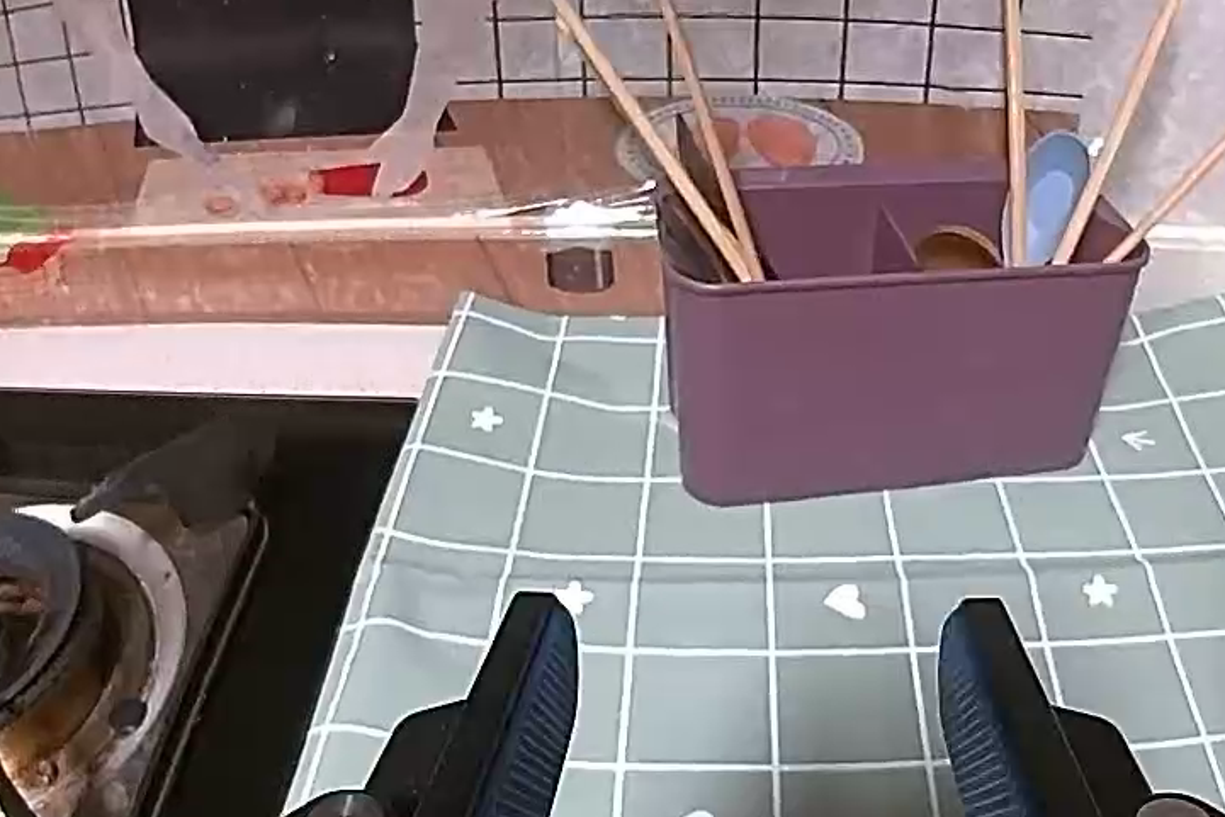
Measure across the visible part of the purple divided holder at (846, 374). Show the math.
True size ≈ 13.5 cm
Edges: (897, 164), (919, 485)
Size in pixels = √((919 − 897)² + (485 − 164)²) = 322 px
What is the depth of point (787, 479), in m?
0.420
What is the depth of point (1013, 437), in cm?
42.8
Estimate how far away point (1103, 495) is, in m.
0.428
